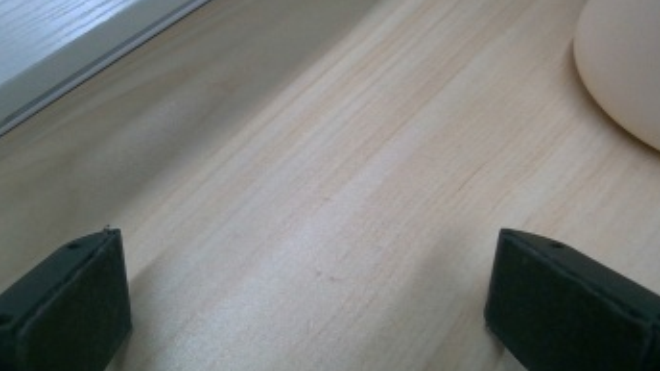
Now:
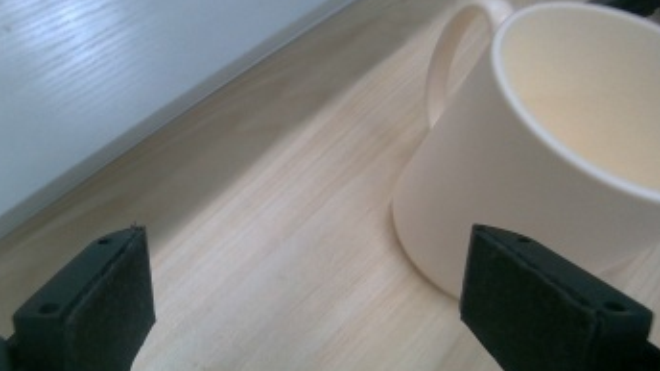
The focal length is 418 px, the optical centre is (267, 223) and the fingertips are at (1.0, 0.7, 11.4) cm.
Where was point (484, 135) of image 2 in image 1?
out of view
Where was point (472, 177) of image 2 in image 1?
out of view
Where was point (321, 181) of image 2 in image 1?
[458, 37]
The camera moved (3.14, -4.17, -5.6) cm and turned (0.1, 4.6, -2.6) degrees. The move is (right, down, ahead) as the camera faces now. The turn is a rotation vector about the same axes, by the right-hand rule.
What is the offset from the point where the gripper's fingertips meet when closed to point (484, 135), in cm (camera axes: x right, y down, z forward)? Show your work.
Same point in image 1: out of view, so can't triangulate
Estimated depth ~ 12.5 cm
Right of the camera = (x - centre x) * depth / focal length = (484 - 267) * 12.5 / 418 = 6.5 cm
Down from the camera = (y - centre y) * depth / focal length = (135 - 223) * 12.5 / 418 = -2.6 cm
From the fingertips = (right, down, depth) - fingertips = (6.5, -2.6, 12.5) - (1.0, 0.7, 11.4) = (5.5, -3.3, 1.1) cm
Between the fingers? no
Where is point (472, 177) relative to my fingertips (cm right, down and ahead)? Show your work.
Same point in image 1: out of view, so can't triangulate
Estimated depth ~ 13.4 cm
Right of the camera = (x - centre x) * depth / focal length = (472 - 267) * 13.4 / 418 = 6.6 cm
Down from the camera = (y - centre y) * depth / focal length = (177 - 223) * 13.4 / 418 = -1.5 cm
From the fingertips = (right, down, depth) - fingertips = (6.6, -1.5, 13.4) - (1.0, 0.7, 11.4) = (5.6, -2.2, 2.0) cm
Between the fingers? no
